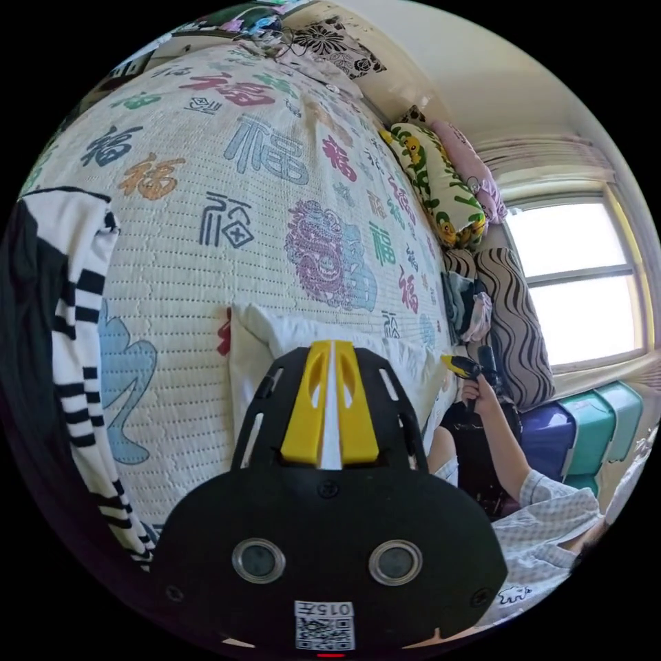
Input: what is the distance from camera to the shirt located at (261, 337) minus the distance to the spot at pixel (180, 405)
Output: about 5.5 cm
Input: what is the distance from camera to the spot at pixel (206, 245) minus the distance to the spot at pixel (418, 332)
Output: about -35.1 cm
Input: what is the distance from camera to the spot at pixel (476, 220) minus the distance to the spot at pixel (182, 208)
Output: about 68.0 cm
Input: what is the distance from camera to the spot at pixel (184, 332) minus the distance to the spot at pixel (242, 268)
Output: about -4.2 cm
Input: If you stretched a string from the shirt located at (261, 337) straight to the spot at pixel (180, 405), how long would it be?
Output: about 9.8 cm
